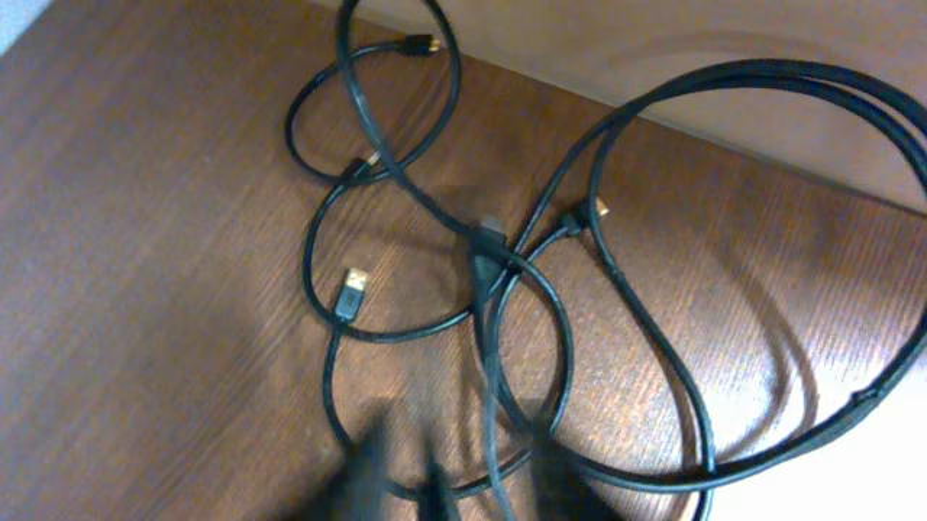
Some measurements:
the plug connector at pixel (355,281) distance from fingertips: 8 in
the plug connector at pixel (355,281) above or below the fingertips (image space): above
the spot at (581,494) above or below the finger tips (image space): below
